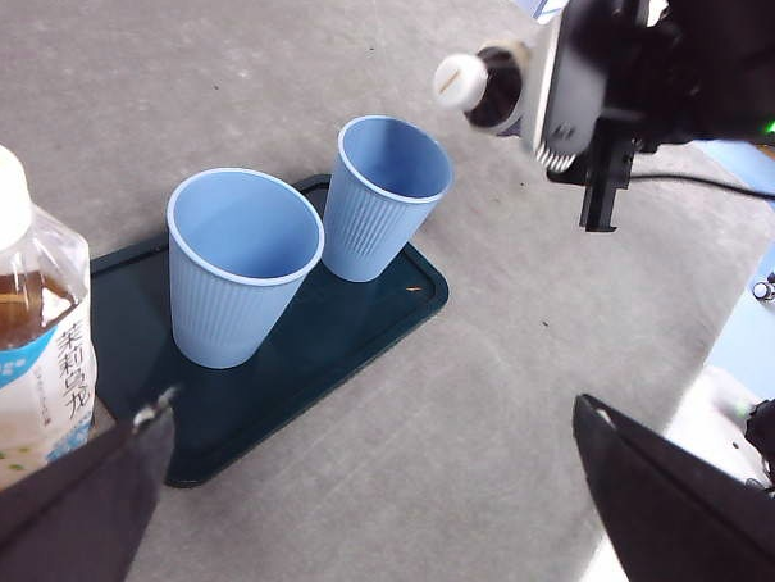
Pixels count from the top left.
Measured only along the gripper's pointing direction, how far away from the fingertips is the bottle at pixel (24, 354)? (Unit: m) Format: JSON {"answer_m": 0.054}
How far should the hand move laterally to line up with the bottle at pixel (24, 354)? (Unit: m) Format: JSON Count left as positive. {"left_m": 0.108}
